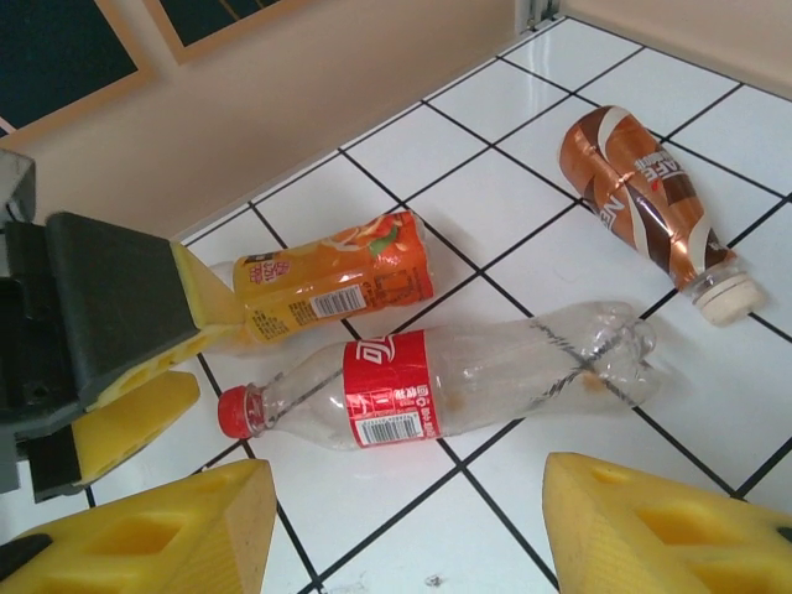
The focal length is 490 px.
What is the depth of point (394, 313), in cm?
35.0
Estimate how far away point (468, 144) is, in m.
0.441
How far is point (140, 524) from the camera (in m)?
0.071
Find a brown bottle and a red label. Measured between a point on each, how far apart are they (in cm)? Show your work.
Brown bottle: at (628, 178), depth ≈ 31.4 cm
Red label: at (386, 370), depth ≈ 25.7 cm
Difference in the image plane ≈ 19.3 cm
Depth difference = 31.4 - 25.7 = 5.7 cm
Total distance = sqrt(difference in the image plane^2 + depth difference^2) = sqrt(19.3^2 + 5.7^2) = 20.1 cm
